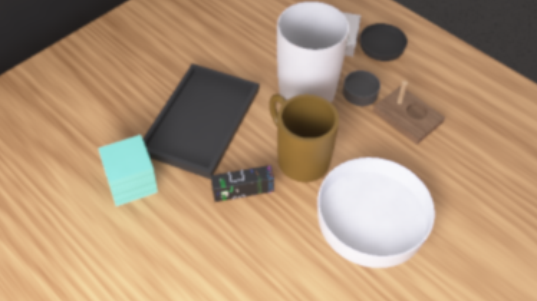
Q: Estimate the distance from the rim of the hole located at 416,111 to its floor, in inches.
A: about 0.3 inches
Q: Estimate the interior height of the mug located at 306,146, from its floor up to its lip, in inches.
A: about 3.4 inches
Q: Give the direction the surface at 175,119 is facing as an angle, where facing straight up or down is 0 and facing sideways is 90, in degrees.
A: about 1 deg
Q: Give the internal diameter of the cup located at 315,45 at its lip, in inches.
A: about 3.6 inches
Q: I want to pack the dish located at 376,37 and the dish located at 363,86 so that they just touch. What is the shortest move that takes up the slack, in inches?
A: about 1.7 inches
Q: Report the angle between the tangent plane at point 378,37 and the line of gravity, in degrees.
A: about 89 deg
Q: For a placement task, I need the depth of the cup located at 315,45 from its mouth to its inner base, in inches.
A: about 4.9 inches
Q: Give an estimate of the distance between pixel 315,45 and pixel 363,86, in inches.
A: about 3.8 inches
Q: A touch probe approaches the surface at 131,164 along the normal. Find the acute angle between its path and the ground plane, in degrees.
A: about 90 deg
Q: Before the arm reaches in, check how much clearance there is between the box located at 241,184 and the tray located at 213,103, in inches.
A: about 0.5 inches
